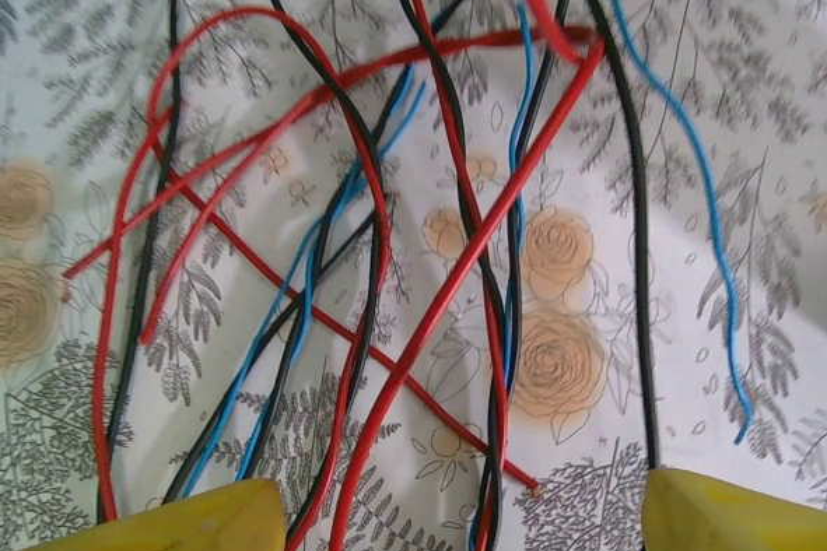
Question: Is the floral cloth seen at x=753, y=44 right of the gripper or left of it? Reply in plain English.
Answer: It's right for the floral cloth.

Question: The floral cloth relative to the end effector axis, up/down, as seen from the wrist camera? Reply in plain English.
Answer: 7.1 cm up in the wrist view.

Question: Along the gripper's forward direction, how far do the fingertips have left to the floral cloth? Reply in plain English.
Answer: The floral cloth is 16.2 cm ahead.

